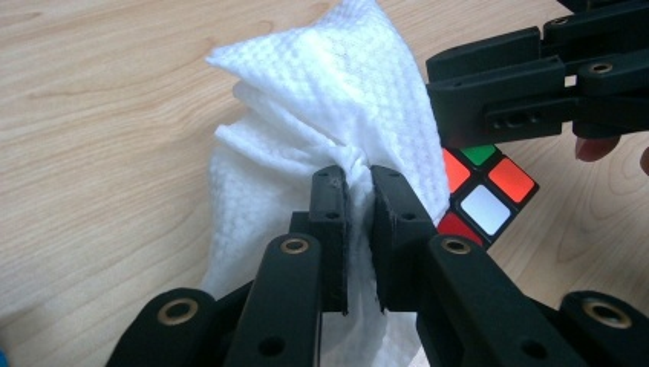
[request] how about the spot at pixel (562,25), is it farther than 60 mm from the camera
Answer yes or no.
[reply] yes
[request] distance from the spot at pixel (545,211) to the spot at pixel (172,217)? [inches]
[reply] Around 7.9 in.
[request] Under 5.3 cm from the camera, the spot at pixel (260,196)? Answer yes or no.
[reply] no
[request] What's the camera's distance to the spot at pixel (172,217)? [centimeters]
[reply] 14.7 cm or so.
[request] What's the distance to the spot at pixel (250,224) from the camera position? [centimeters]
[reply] Depth: 10.2 cm.
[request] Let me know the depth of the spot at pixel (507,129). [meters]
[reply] 0.106 m.
